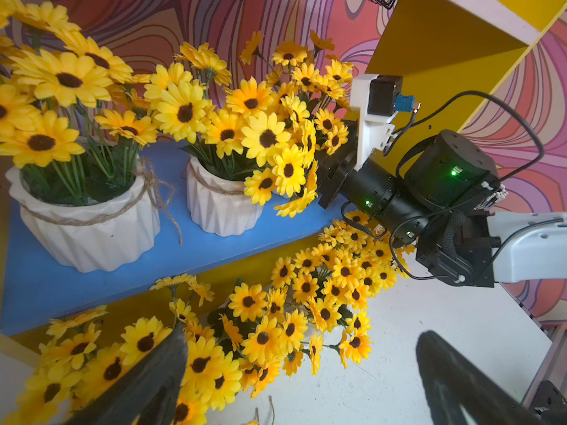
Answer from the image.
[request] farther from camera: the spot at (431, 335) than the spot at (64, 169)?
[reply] nope
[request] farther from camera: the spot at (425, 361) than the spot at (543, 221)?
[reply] nope
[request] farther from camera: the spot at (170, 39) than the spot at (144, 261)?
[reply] yep
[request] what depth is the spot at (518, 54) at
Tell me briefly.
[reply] I'd say 24.7 cm.
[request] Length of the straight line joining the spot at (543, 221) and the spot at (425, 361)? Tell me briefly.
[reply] Roughly 25.5 cm in a straight line.
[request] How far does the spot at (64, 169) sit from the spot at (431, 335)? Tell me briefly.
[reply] Estimated: 23.8 cm.
